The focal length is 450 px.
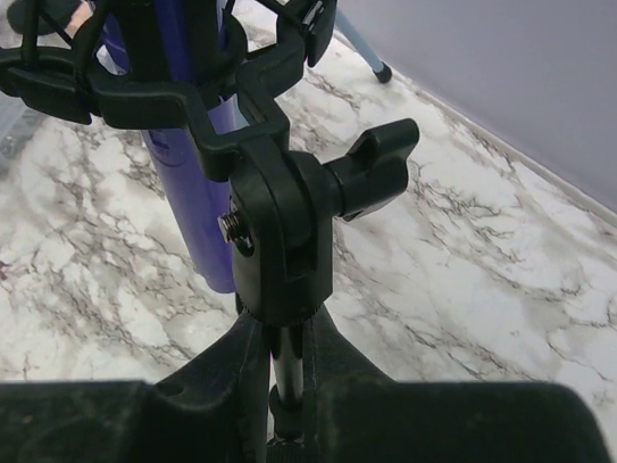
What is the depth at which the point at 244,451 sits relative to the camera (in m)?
0.074

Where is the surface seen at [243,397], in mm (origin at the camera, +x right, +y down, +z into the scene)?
(-11, 28, 73)

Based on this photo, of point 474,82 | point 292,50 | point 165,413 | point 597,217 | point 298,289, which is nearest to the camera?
point 165,413

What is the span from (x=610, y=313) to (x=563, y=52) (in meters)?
0.242

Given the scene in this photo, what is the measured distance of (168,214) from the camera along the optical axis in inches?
18.35

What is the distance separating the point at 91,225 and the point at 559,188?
0.493m

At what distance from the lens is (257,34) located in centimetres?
64.4

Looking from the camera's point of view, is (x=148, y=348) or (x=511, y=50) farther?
(x=511, y=50)

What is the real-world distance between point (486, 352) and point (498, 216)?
5.78 inches

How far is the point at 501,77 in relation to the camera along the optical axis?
0.480 meters

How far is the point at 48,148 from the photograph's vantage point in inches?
20.76

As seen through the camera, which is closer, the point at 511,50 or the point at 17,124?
the point at 511,50

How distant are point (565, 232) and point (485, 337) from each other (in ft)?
0.483

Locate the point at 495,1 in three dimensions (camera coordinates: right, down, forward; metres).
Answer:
(0.184, -0.225, 0.440)

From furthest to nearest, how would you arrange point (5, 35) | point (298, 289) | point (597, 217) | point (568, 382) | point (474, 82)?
1. point (5, 35)
2. point (474, 82)
3. point (597, 217)
4. point (568, 382)
5. point (298, 289)

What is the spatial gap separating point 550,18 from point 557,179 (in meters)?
0.160

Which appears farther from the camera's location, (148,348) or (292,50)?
(148,348)

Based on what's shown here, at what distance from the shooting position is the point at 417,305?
0.398 m

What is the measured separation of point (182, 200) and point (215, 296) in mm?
240

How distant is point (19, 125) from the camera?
0.518 metres

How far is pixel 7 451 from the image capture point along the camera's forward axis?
0.031 meters

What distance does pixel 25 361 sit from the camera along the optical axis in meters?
0.380

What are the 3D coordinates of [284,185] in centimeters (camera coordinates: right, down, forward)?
(-0.5, -0.8, 8.4)
